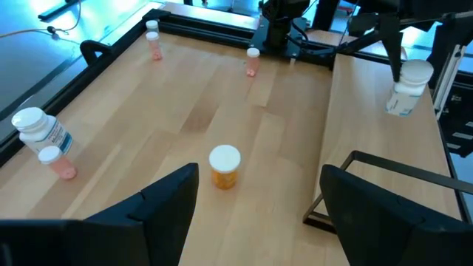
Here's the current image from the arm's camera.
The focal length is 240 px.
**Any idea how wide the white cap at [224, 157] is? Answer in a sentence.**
Edge to edge, the white cap at [224, 157] spans 1.7 inches.

